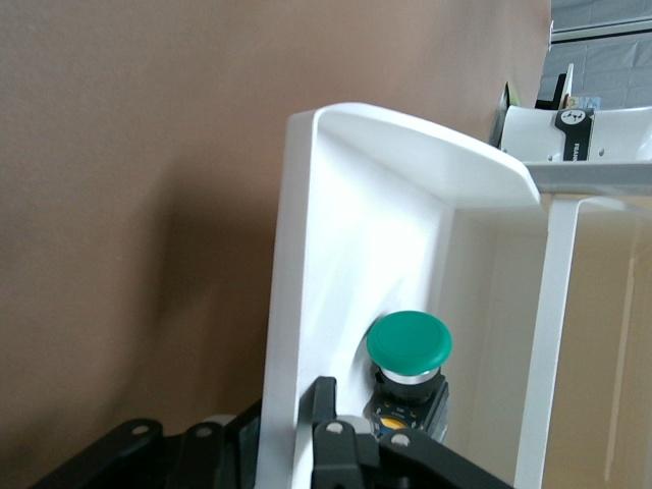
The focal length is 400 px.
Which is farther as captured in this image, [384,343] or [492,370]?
[492,370]

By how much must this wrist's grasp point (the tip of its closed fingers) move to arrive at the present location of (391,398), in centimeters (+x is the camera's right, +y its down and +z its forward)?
(4.0, 1.0, 2.6)

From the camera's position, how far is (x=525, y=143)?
2.323ft

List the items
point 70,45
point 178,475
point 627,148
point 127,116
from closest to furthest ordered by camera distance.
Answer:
point 178,475 → point 70,45 → point 127,116 → point 627,148

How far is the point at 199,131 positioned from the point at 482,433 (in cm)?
25.6

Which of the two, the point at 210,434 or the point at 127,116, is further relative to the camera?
the point at 127,116

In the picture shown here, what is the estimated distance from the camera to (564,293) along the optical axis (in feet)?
0.640

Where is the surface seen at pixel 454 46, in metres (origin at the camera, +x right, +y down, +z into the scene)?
(0.154, -0.249, 0.482)

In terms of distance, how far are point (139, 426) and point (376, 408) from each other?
115 millimetres

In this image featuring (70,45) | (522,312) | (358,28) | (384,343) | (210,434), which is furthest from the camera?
(358,28)

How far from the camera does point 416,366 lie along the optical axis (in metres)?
0.175

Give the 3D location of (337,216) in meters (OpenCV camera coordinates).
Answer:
(0.004, -0.014, 0.168)

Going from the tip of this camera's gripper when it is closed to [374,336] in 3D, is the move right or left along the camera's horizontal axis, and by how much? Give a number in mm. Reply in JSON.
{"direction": "right", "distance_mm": 32}

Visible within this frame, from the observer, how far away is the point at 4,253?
134 mm

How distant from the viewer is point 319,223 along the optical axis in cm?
15.8

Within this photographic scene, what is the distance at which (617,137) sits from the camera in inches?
25.53

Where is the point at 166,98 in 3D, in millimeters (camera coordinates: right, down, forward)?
(-73, -68, 176)

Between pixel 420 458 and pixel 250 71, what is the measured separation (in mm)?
200

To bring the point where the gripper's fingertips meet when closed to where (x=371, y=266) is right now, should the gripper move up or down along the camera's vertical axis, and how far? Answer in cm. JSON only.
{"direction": "up", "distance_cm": 5.4}

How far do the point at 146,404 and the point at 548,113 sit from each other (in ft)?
2.543

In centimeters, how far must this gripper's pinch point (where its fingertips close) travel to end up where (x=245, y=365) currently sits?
8.7

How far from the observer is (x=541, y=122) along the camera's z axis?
70.3 cm

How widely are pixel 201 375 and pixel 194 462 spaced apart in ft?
0.404

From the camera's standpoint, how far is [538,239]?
0.255m

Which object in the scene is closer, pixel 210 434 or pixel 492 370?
pixel 210 434

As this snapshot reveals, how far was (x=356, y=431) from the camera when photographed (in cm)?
12.4
